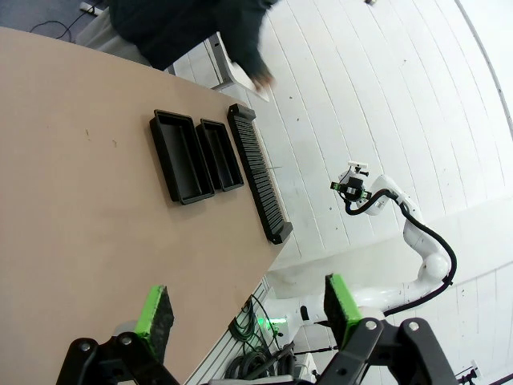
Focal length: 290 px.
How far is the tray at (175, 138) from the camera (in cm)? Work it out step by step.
True span ≈ 18.9 cm
Edge pixels: (167, 112), (194, 202)
Apparent span = sqrt((194 - 167)^2 + (202 - 112)^2) = 94 px
Depth = focal length * true span / apparent span = 290 * 18.9 / 94 = 58.3 cm
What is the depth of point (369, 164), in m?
1.900
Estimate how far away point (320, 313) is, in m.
0.962
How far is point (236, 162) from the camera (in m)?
0.807
